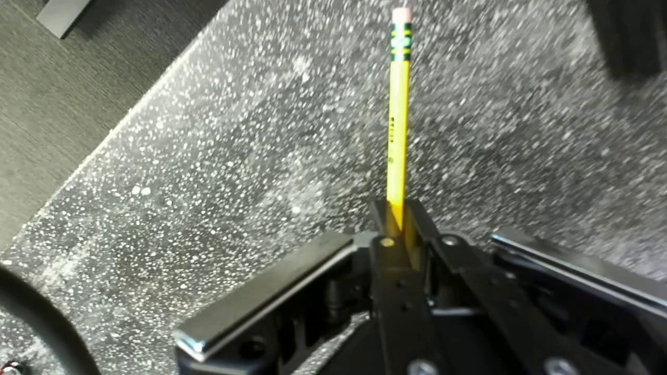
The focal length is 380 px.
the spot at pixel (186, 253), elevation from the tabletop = 0 mm
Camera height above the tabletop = 278 mm
